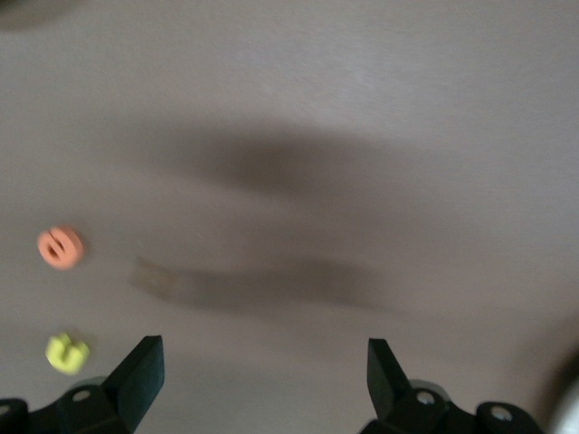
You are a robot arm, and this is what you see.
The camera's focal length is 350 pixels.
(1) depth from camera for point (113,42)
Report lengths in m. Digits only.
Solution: 0.199
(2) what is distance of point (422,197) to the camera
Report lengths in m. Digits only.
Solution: 0.212
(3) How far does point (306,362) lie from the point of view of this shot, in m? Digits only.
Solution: 0.250
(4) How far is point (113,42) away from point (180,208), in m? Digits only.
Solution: 0.103
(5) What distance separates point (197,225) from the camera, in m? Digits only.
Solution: 0.227
